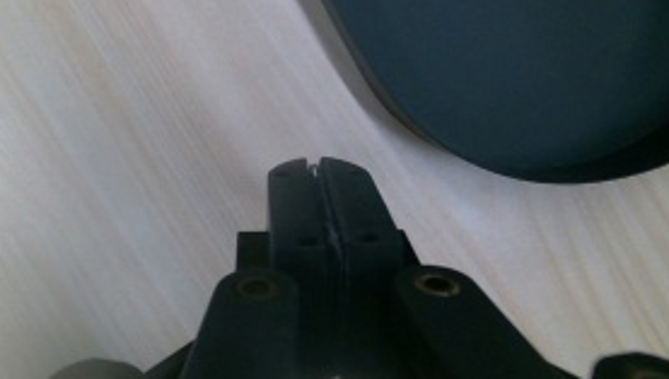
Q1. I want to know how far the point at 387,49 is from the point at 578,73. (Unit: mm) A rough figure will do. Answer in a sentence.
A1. The distance separating the point at 387,49 and the point at 578,73 is roughly 73 millimetres.

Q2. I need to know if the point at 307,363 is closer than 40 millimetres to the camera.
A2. no

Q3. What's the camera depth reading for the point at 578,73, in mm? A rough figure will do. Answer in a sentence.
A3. The camera is separated from the point at 578,73 by 211 millimetres.

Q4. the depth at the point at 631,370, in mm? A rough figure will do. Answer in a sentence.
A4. The distance from the camera to the point at 631,370 comes out to 65 millimetres.

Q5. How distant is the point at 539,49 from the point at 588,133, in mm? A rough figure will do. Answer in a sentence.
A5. The distance separating the point at 588,133 and the point at 539,49 is roughly 38 millimetres.

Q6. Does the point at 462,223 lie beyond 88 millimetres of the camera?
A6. yes

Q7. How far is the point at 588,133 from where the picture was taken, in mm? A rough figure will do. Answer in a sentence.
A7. The camera sees the point at 588,133 at a depth of 215 millimetres.

